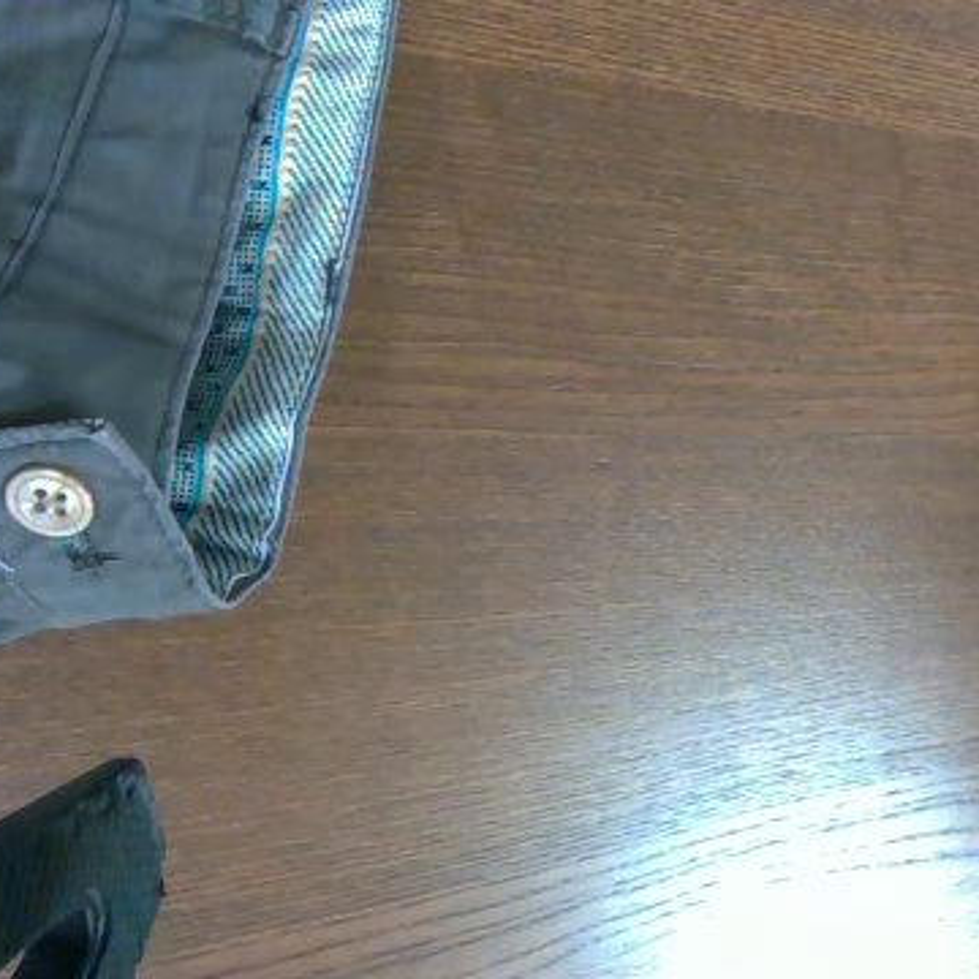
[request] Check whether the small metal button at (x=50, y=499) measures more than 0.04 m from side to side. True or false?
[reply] false
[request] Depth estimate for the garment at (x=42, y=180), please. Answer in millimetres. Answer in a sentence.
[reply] The z-distance from the camera to the garment at (x=42, y=180) is 183 mm.
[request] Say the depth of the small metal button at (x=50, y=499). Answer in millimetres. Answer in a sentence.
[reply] The camera is separated from the small metal button at (x=50, y=499) by 164 mm.
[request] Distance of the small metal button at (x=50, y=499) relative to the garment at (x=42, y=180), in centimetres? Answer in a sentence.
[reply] Going straight from the garment at (x=42, y=180) to the small metal button at (x=50, y=499) covers 7.1 cm.
